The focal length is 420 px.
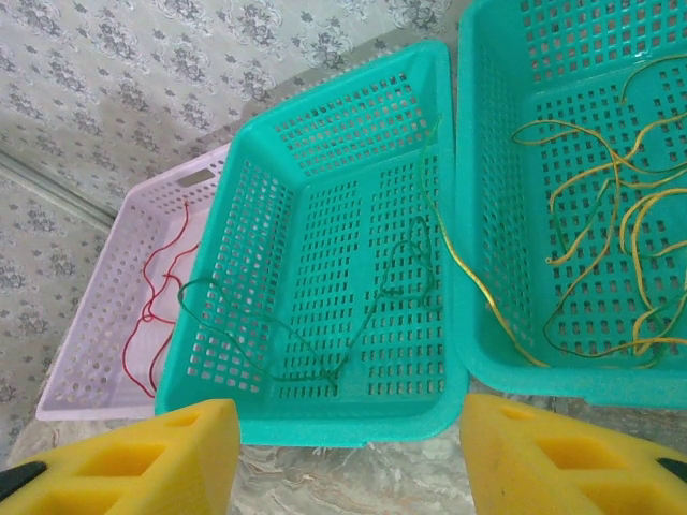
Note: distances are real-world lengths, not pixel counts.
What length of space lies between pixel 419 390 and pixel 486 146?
0.658ft

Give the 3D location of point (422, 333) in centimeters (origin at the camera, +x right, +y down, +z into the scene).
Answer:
(6.7, 6.5, 36.4)

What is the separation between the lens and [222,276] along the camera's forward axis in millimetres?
419

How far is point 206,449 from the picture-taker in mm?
75

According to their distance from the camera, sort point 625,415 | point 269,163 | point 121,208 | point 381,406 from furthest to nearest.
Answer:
point 121,208 > point 269,163 > point 381,406 > point 625,415

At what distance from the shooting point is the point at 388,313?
39.1cm

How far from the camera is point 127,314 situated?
0.590 metres

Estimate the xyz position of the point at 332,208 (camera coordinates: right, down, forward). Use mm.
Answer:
(-15, -59, 500)

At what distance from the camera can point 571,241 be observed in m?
0.331

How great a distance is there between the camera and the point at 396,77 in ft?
1.362

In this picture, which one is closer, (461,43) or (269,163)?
(461,43)

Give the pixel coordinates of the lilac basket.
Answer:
[87,408]

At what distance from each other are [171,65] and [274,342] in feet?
1.249

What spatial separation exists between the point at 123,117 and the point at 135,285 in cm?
25.3

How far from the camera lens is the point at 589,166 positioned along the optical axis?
35.4 centimetres

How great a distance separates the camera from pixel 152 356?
545 millimetres

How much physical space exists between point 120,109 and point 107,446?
0.661 m

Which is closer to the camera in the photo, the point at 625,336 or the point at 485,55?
the point at 625,336
